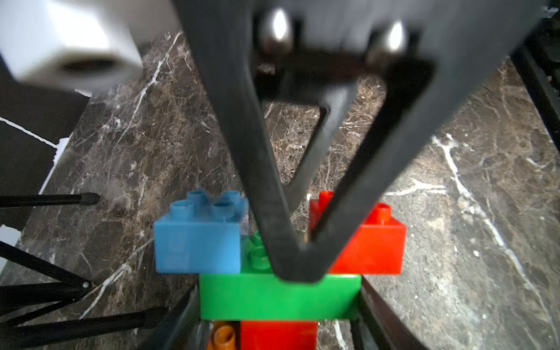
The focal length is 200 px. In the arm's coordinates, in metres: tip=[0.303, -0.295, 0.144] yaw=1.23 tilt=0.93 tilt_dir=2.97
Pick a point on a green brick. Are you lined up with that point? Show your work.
Green brick: at (251, 294)
Going straight down, the gripper lands at: (275, 280)
Gap right in the picture ≈ -0.005 m
Gap up in the picture ≈ -0.004 m
Picture right, in the arm's axes = (cos(yaw), sin(yaw)) = (cos(1.23), sin(1.23)) = (0.334, 0.942)
Picture up, in the arm's axes = (-sin(yaw), cos(yaw)) = (-0.942, 0.334)
Move = gap right × picture right + gap up × picture up = -0.005 × (0.334, 0.942) + (-0.004) × (-0.942, 0.334) = (0.002, -0.006) m
New position = tip + move = (0.303, -0.295) + (0.002, -0.006) = (0.305, -0.301) m
Length of the move = √(0.002² + (-0.006)²) = 0.006 m
Lined up (within 0.02 m)? 0.006 < 0.02, so yes
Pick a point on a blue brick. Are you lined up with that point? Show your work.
Blue brick: at (197, 234)
Going straight down, the gripper lands at: (275, 280)
Gap right in the picture ≈ -0.020 m
Gap up in the picture ≈ 0.015 m
Picture right, in the arm's axes = (cos(yaw), sin(yaw)) = (cos(1.23), sin(1.23)) = (0.334, 0.942)
Picture up, in the arm's axes = (-sin(yaw), cos(yaw)) = (-0.942, 0.334)
Move = gap right × picture right + gap up × picture up = -0.020 × (0.334, 0.942) + 0.015 × (-0.942, 0.334) = (-0.021, -0.014) m
New position = tip + move = (0.303, -0.295) + (-0.021, -0.014) = (0.282, -0.309) m
Length of the move = √((-0.021)² + (-0.014)²) = 0.025 m
Lined up (within 0.02 m)? 0.025 ≥ 0.02, so no
